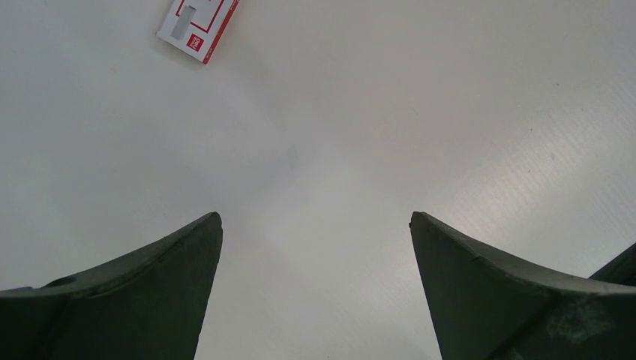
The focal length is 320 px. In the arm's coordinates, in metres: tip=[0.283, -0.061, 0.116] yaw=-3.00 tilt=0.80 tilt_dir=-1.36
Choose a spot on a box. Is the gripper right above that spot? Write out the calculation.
Box: at (197, 18)
Going straight down, the gripper lands at: (326, 192)
Error right in the image ≈ -0.095 m
Error up in the image ≈ 0.131 m
Image right, in the arm's axes = (cos(yaw), sin(yaw)) = (cos(-3.00), sin(-3.00)) = (-0.990, -0.141)
Image up, in the arm's axes = (-sin(yaw), cos(yaw)) = (0.141, -0.990)
Move = error right × image right + error up × image up = -0.095 × (-0.990, -0.141) + 0.131 × (0.141, -0.990) = (0.113, -0.116) m
Target = tip + move = (0.283, -0.061) + (0.113, -0.116) = (0.396, -0.177) m
Length of the move = √(0.113² + (-0.116)²) = 0.162 m
Lined up (within 0.02 m)? 0.162 ≥ 0.02, so no
